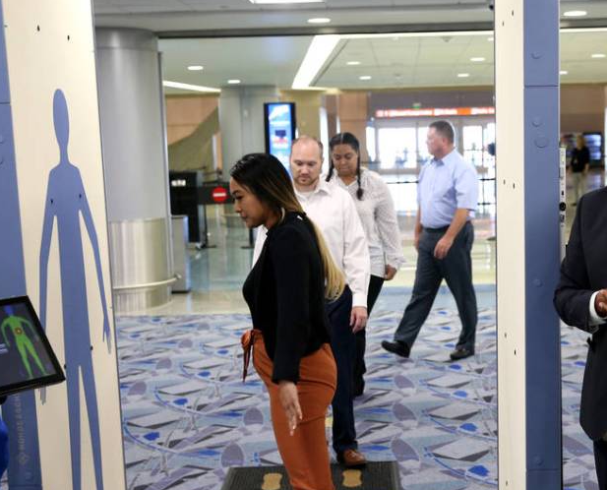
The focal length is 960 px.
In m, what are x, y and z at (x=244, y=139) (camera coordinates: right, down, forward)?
(-1.24, -2.21, 20.26)

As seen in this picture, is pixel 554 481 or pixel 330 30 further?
pixel 330 30

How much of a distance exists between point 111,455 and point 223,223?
1814cm

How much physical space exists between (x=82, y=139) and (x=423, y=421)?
3.07 meters

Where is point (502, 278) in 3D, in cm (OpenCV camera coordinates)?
(70, 12, 340)

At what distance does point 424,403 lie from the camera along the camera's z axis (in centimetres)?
608

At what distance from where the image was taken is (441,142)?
7.04 m

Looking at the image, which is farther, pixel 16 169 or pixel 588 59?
pixel 588 59

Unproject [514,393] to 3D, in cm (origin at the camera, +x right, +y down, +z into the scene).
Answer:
(69, 48, 313)

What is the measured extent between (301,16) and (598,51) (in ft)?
26.8

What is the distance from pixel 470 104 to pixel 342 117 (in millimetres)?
4004

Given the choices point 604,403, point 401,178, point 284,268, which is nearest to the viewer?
point 604,403

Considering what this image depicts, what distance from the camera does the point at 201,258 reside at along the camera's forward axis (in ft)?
50.8

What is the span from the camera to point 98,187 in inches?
143

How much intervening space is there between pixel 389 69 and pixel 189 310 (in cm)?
998

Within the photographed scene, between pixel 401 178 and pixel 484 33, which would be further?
pixel 401 178

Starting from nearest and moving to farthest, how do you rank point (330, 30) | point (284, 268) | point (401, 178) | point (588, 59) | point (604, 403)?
1. point (604, 403)
2. point (284, 268)
3. point (330, 30)
4. point (588, 59)
5. point (401, 178)

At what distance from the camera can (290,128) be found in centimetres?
1669

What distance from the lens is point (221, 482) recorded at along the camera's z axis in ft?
15.7

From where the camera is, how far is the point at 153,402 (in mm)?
6341

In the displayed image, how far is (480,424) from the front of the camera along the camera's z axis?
5.62 metres

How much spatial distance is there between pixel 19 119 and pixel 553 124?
1.55 metres

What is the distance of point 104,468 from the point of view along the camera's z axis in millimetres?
3610
